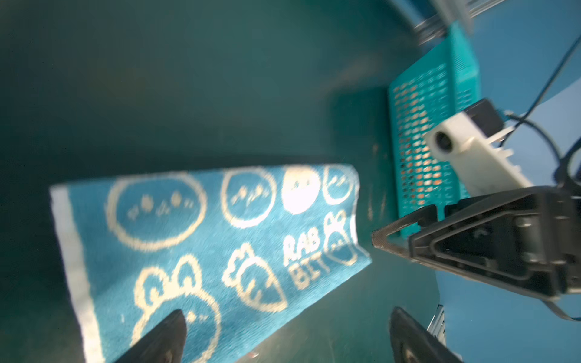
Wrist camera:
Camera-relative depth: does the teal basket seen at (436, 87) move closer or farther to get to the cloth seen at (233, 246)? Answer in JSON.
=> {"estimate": "closer"}
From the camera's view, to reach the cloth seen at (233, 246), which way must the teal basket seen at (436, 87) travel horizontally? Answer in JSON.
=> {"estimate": "left"}
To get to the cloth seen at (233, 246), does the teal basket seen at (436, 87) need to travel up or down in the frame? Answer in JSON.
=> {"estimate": "down"}
